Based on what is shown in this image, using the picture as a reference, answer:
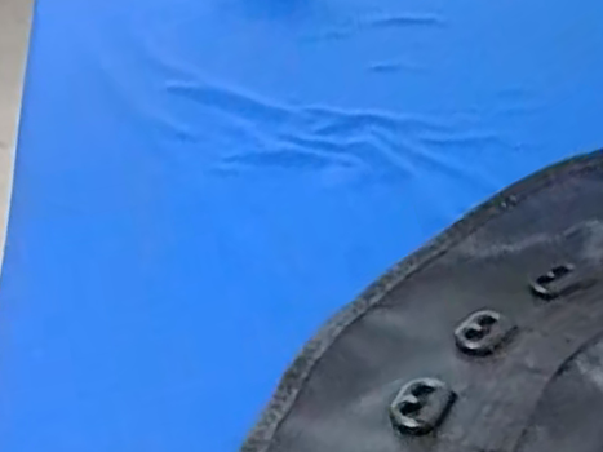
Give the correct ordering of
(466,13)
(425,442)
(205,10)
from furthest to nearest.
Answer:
(466,13), (205,10), (425,442)

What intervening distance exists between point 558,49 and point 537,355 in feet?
3.127

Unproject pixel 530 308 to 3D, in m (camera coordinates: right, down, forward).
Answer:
(0.142, 0.051, 0.531)

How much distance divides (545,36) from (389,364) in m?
0.987

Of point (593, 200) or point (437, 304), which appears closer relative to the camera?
point (437, 304)

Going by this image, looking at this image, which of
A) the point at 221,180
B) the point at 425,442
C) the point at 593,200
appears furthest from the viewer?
the point at 221,180

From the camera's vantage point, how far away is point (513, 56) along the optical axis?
51.50 inches

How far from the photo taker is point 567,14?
4.419 ft

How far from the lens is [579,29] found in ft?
4.413

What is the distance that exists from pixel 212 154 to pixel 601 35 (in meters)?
0.870

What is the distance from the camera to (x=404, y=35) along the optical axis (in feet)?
4.045

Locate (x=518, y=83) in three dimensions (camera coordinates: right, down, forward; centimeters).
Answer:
(32.8, -21.6, 129.0)

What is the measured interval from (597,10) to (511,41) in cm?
16.0

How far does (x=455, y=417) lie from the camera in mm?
445

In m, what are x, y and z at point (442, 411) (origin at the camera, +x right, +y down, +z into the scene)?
(0.075, 0.099, 0.449)

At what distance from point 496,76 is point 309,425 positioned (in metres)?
0.961

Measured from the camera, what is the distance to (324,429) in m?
0.435

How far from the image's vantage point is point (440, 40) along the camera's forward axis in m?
1.269

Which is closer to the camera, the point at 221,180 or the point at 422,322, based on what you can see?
the point at 422,322

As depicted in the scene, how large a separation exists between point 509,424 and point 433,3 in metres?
0.951

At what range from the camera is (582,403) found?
456mm

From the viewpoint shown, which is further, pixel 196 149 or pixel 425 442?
pixel 196 149

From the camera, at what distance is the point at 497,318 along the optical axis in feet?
1.702
